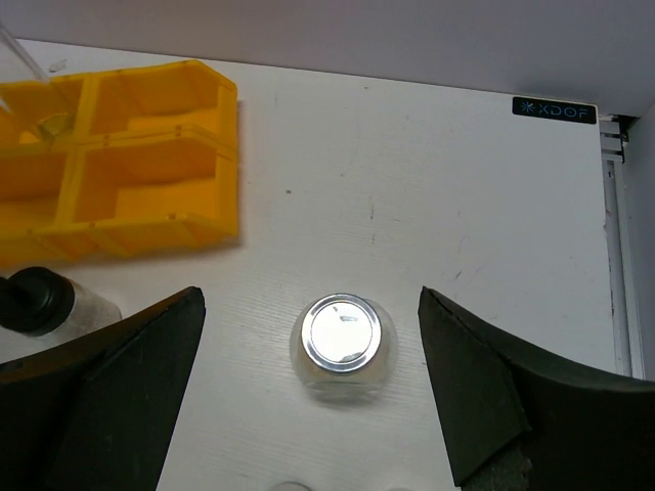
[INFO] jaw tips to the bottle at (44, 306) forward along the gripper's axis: 11 cm
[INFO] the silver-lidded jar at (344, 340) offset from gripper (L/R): Right by 2 cm
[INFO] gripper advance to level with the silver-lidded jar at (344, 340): 7 cm
